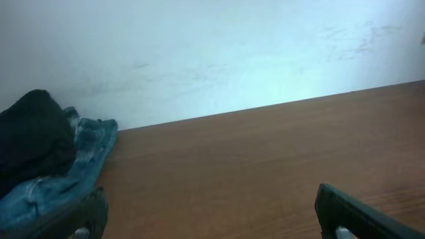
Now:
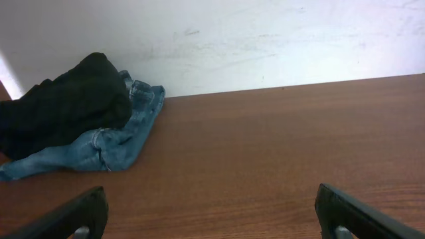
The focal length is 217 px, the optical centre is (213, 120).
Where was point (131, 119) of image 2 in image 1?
[77, 162]
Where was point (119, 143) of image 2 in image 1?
[61, 191]
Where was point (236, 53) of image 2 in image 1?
[187, 83]
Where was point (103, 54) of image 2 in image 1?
[44, 90]
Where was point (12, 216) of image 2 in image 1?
out of view
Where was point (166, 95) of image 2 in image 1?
[119, 129]
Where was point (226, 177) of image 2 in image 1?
[178, 215]
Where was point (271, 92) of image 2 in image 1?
[225, 118]
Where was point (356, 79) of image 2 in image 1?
[300, 99]
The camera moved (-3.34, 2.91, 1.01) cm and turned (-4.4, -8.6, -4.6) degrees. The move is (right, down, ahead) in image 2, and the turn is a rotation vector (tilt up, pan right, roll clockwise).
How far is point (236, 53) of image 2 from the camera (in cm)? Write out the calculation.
Same point in image 1: (187, 83)
Lens distortion: small
Corrected for the turn = (187, 83) rotated by (4.4, 8.6, 4.6) degrees = (223, 65)
Disparity in x = 223 - 236 = -13 px
Pixels from centre = 223 - 213 = 10 px
Depth = (focal length * move right - pixels from centre * move ahead) / disparity = (217 * (-3.34) - 10 * 1.01) / (-13) = (-724.78 - 10.1) / (-13) = -734.88 / (-13) = 56.5 cm
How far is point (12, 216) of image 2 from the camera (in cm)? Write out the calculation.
Same point in image 1: out of view, so can't triangulate
Estimated depth: about 30.8 cm
